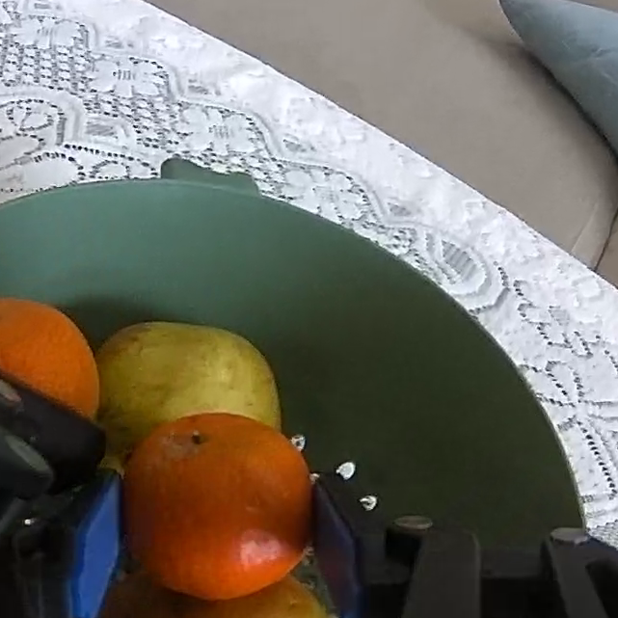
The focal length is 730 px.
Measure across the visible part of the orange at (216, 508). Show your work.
Actual size ≈ 3.7 cm
Endpoints: (216, 413), (216, 599)
Apparent size = 599 - 413 = 186 px
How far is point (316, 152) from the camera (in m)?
0.435
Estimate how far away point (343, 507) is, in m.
0.121
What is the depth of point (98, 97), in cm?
41.5
